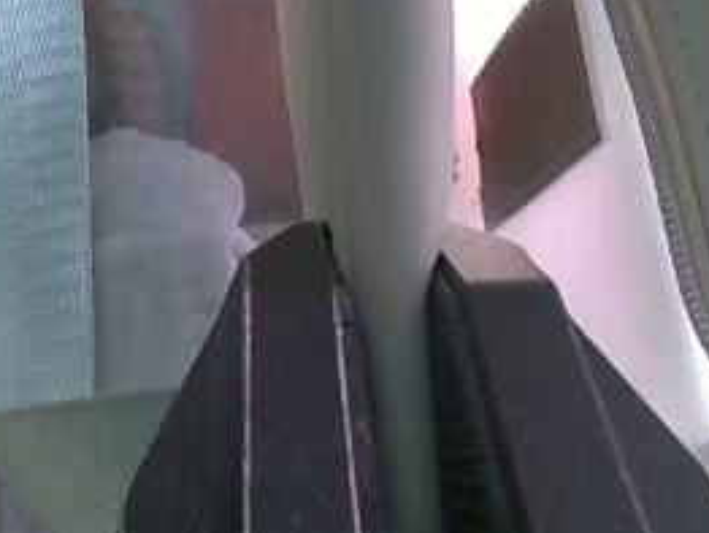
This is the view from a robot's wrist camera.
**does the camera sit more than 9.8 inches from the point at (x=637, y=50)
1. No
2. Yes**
1

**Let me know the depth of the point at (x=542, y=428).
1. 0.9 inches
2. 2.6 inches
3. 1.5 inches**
2

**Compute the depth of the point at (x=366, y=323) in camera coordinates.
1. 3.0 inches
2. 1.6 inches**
1

